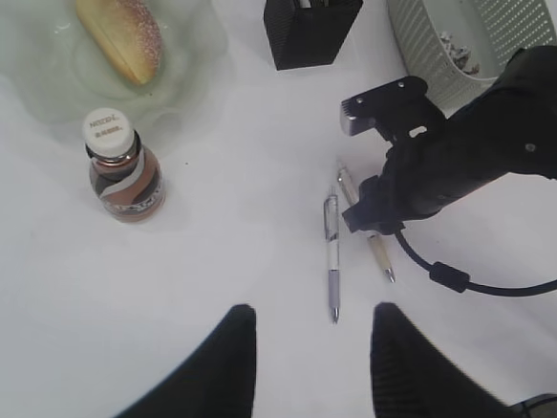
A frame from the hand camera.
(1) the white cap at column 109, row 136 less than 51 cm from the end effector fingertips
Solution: Yes
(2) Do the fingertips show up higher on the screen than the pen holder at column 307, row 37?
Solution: No
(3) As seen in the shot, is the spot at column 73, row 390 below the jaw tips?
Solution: Yes
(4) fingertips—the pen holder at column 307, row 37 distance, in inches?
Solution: About 17.1 in
